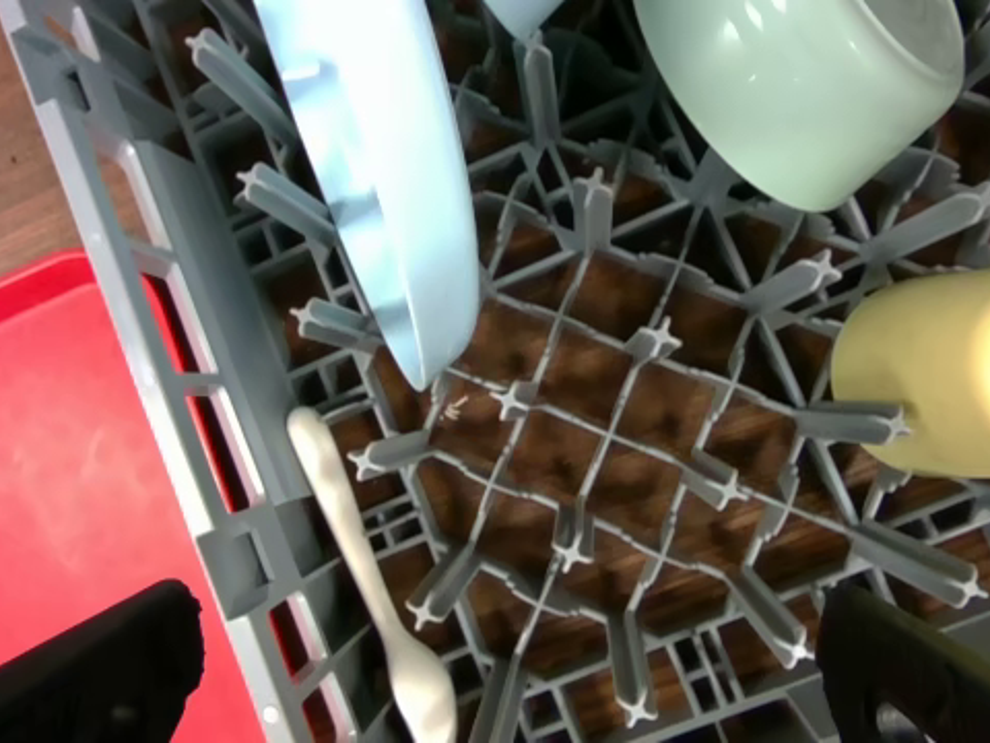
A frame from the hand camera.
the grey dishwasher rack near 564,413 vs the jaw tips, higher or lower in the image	Higher.
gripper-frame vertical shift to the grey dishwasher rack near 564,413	Down: 6.6 centimeters.
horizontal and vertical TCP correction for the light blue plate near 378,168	Left: 2.5 centimeters / up: 5.3 centimeters.
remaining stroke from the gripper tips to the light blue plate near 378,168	6.0 centimeters.
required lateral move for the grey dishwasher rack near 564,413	Right.
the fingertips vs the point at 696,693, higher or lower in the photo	Higher.
